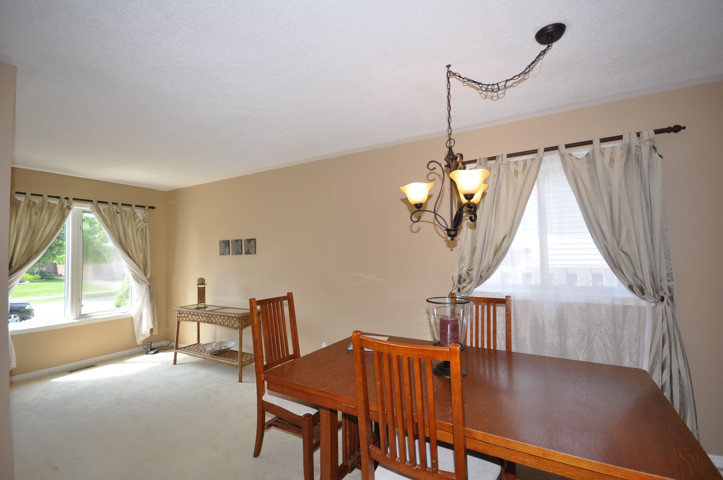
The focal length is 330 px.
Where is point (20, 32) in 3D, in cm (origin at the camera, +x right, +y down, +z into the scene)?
(-177, -108, 173)

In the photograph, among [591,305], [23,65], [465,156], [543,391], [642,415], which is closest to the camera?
[642,415]

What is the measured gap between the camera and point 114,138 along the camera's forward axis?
3.24 metres

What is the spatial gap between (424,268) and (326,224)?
1.32 metres

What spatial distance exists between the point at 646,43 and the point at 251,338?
4818 millimetres

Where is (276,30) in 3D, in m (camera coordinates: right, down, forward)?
(-0.45, -1.10, 1.75)

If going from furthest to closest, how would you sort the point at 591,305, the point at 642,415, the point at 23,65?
1. the point at 591,305
2. the point at 23,65
3. the point at 642,415

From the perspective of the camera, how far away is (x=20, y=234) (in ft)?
13.1

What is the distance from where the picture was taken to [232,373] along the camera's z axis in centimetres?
421

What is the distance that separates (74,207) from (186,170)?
5.50 feet

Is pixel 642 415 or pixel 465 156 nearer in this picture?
pixel 642 415

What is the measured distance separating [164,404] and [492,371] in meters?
3.16

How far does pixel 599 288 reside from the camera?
258 cm

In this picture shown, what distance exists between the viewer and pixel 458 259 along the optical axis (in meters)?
3.12

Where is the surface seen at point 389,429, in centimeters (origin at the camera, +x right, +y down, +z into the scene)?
(11, 74, 130)

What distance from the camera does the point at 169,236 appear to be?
5.63 meters

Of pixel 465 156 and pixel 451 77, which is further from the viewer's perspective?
pixel 465 156

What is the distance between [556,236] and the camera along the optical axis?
2746mm

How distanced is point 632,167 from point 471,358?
6.21 ft

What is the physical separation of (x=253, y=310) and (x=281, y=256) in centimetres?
211

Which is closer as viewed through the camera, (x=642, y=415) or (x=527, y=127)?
(x=642, y=415)

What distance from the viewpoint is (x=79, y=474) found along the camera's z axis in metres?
2.24

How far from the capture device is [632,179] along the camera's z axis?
246cm
